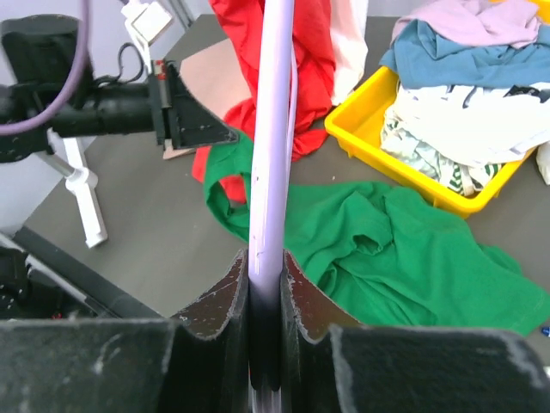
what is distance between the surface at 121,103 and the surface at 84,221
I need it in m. 0.341 m
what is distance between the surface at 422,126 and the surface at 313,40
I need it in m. 0.216 m
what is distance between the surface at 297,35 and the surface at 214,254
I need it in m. 0.360 m
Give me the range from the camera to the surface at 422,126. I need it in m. 0.435 m
